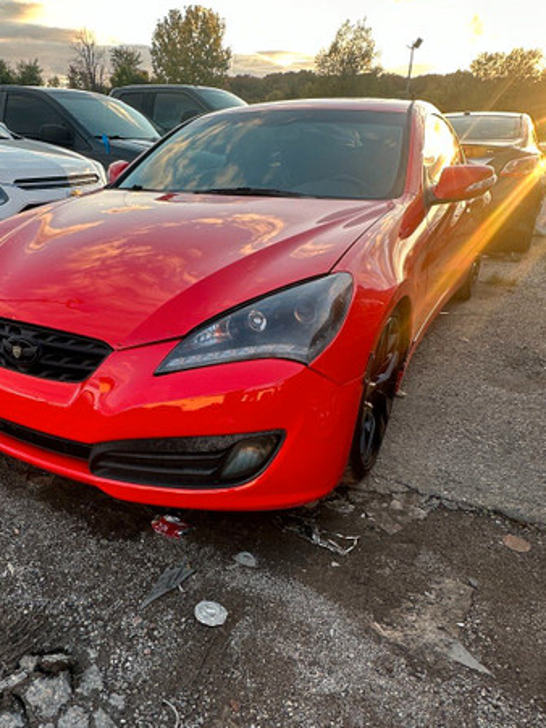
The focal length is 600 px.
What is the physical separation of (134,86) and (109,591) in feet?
31.5

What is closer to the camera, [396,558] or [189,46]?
[396,558]

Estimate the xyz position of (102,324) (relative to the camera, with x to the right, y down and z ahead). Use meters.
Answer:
(-0.55, -0.13, 1.87)

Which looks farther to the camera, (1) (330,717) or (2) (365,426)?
(2) (365,426)

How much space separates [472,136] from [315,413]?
6.48m

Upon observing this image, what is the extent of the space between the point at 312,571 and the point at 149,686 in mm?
699

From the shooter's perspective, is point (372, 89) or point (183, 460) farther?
point (372, 89)

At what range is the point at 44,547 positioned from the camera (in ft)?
6.65

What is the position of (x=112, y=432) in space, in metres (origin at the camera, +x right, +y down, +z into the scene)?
(-0.50, 0.21, 1.81)

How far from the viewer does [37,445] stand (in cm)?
198

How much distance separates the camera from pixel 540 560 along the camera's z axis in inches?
91.5

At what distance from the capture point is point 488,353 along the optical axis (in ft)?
14.5

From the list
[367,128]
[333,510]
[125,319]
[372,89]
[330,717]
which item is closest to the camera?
[330,717]

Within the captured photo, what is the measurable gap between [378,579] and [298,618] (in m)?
0.35

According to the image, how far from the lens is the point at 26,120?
7217mm

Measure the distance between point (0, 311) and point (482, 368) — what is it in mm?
3122

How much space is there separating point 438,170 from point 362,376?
6.14 ft

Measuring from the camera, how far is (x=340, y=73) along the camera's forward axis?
169ft

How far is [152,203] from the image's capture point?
2.76 meters

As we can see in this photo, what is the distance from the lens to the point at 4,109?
24.2 ft

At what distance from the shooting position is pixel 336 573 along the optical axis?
2090 millimetres

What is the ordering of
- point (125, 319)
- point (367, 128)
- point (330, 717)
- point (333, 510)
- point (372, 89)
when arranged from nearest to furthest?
1. point (330, 717)
2. point (125, 319)
3. point (333, 510)
4. point (367, 128)
5. point (372, 89)

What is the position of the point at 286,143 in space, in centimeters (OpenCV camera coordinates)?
(5, -116, 325)
